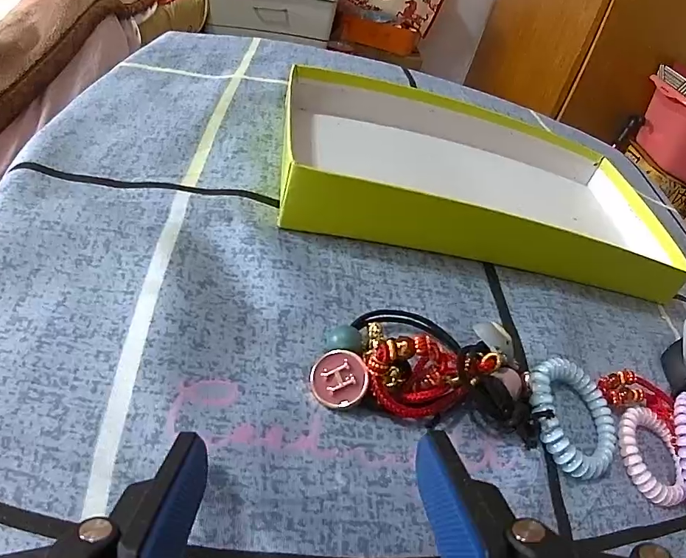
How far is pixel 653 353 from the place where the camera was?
223 millimetres

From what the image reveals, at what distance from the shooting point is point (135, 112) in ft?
0.843

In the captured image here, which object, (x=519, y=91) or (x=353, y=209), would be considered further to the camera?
(x=519, y=91)

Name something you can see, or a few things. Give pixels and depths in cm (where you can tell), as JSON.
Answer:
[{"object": "light blue spiral band", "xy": [571, 425]}, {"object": "yellow-green tray", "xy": [479, 234], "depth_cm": 21.3}, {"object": "cloth-covered table", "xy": [59, 333], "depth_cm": 13.6}]

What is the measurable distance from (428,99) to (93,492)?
316 mm

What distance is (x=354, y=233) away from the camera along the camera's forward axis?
210 mm

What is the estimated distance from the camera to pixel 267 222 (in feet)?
0.674

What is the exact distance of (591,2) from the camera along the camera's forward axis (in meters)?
0.884

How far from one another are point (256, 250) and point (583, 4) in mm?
1236

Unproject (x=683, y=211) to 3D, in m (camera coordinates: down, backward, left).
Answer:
(-0.212, -0.991, -0.948)

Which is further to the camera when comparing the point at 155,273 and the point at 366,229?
the point at 366,229

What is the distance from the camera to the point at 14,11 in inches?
23.97

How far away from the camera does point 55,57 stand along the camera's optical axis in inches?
19.49

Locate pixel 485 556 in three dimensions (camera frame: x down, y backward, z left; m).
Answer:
(0.049, -0.067, -0.027)

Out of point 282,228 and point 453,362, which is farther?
point 282,228

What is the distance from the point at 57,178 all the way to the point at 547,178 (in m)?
0.345

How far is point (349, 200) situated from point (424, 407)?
0.093m

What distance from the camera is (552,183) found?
33.6cm
